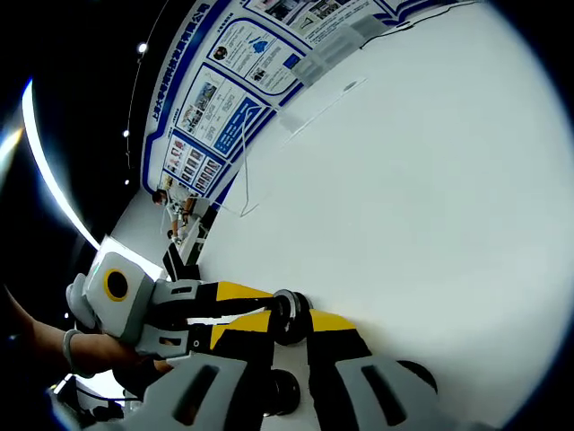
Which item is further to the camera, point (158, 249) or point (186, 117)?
point (158, 249)

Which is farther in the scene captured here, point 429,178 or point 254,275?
point 254,275

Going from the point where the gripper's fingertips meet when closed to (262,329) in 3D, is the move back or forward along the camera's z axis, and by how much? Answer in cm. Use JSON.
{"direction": "back", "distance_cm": 4.1}

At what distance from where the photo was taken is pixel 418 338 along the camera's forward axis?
0.212ft

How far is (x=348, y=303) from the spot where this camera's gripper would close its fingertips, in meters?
0.04

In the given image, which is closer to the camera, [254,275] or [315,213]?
[315,213]

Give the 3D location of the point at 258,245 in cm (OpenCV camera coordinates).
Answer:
(-4.5, 3.4, 26.9)

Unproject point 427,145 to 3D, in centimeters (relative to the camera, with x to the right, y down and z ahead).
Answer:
(11.1, -6.2, 11.5)

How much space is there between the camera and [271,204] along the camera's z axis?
1.027 ft

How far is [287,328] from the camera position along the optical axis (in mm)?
118

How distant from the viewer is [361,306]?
4.05 inches

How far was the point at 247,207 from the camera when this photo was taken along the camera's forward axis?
42.6 cm

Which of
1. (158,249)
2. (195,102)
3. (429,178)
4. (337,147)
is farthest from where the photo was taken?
(158,249)

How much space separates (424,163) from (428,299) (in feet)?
0.32

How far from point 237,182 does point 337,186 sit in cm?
63.9

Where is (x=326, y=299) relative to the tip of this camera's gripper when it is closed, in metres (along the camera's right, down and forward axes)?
(0.022, -0.006, 0.002)

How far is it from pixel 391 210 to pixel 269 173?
347mm

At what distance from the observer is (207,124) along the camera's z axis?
2.20 metres

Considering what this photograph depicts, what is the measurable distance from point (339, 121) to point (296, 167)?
0.11 meters

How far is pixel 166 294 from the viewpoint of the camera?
0.451 feet

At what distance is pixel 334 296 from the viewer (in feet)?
0.41

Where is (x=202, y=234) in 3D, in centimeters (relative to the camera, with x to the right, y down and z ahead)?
(-102.8, 15.0, 204.6)

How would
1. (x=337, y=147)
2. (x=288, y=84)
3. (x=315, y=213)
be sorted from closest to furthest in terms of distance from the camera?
1. (x=315, y=213)
2. (x=337, y=147)
3. (x=288, y=84)

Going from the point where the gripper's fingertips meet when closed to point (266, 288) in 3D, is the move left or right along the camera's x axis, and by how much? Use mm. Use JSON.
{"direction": "left", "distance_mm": 29}

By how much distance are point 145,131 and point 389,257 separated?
3.74m

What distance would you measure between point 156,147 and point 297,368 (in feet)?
12.27

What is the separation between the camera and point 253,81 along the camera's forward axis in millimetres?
1675
